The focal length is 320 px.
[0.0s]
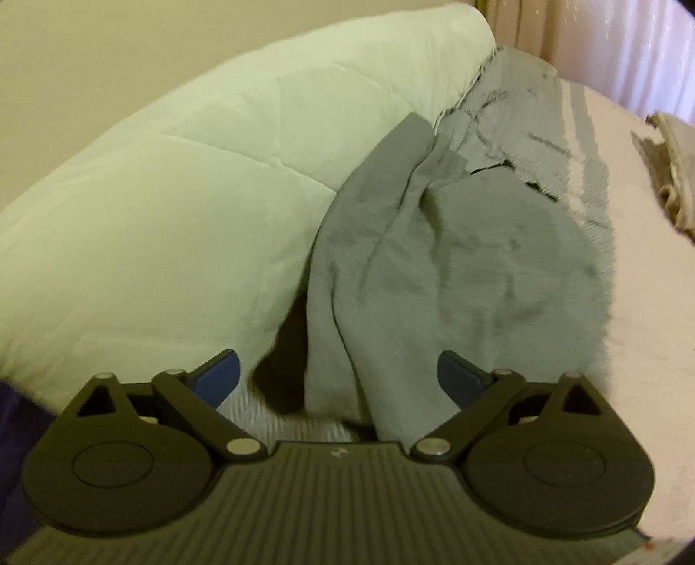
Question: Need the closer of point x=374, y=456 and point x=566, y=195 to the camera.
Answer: Point x=374, y=456

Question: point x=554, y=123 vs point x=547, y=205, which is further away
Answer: Point x=554, y=123

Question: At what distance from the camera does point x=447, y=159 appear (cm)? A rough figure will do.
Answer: ~49 cm

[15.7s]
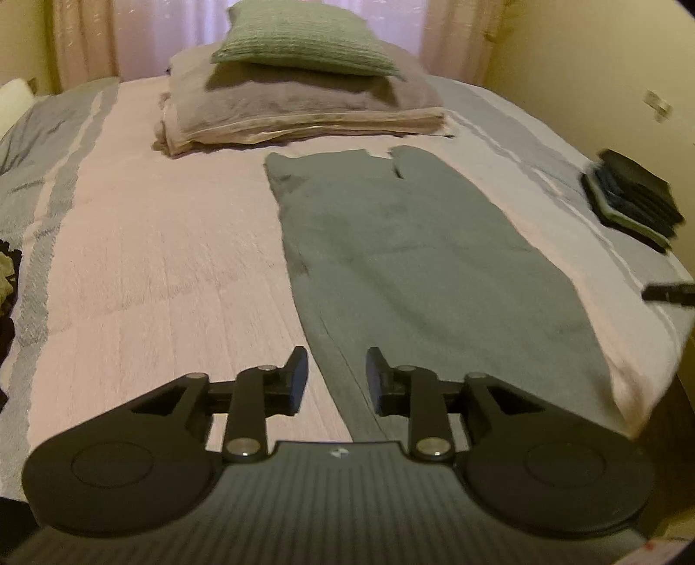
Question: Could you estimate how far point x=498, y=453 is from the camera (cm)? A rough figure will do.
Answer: ~6 cm

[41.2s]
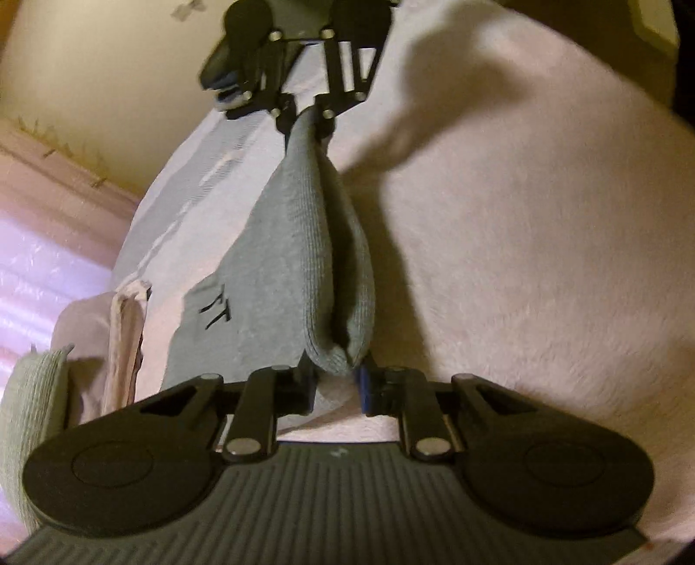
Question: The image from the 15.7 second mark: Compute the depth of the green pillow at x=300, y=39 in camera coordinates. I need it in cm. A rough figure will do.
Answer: ~53 cm

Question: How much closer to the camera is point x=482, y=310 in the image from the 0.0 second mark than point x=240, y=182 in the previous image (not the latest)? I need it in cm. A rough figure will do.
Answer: 19 cm

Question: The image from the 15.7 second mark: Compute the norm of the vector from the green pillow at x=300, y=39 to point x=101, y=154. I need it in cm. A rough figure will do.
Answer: ~56 cm

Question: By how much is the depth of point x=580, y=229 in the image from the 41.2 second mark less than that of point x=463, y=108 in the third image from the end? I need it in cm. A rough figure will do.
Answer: 48 cm

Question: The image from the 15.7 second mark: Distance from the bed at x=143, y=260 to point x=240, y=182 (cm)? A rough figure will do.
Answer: ~23 cm

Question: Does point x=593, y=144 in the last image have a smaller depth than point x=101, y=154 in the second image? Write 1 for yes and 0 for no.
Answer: 1

